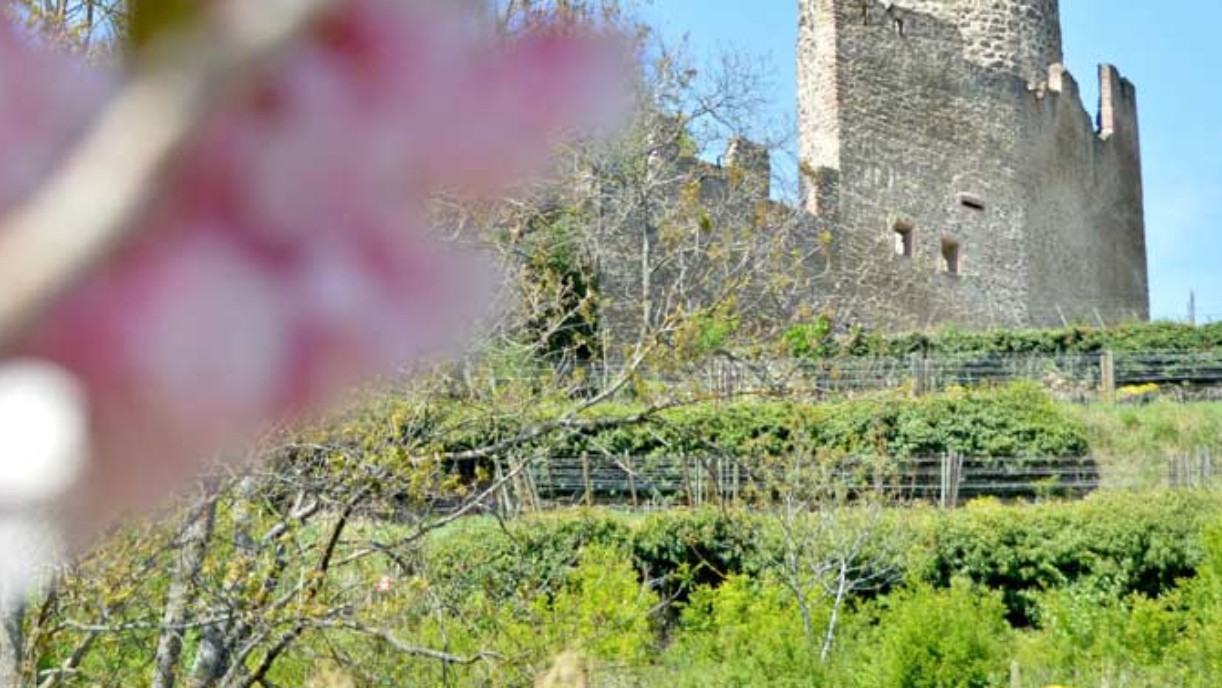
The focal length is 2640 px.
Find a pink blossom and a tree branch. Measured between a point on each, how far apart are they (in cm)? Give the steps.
Pink blossom: at (316, 230), depth ≈ 38.0 cm
Tree branch: at (30, 241), depth ≈ 34.8 cm
Offset across the image ≈ 3.5 cm
Depth offset = 38.0 − 34.8 = 3.2 cm
Straight-line distance = √(offset across the image² + depth offset²) = √(3.5² + 3.2²) = 4.7 cm
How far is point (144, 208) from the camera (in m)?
0.358
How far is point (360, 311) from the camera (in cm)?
38.3
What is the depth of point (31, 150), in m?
0.365
